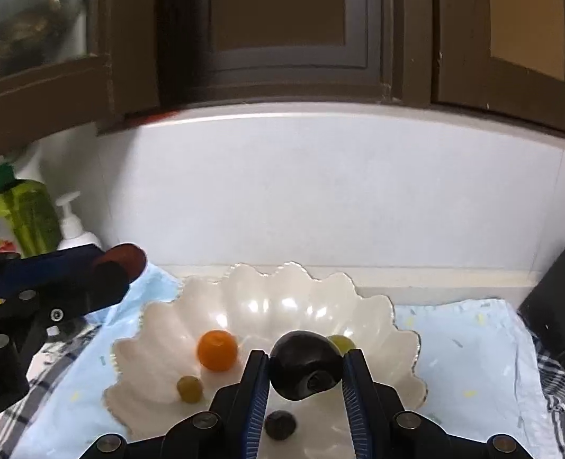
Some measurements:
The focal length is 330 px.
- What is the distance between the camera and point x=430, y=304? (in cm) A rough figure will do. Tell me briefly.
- 39 cm from the camera.
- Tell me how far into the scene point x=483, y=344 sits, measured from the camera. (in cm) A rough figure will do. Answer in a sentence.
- That's 31 cm.
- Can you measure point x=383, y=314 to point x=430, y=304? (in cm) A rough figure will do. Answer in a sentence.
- It comes to 12 cm.
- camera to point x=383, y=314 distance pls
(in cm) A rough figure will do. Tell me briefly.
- About 31 cm.
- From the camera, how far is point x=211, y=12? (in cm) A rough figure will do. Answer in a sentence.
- I'd estimate 41 cm.
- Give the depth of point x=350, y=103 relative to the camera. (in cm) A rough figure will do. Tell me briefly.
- 37 cm, roughly.
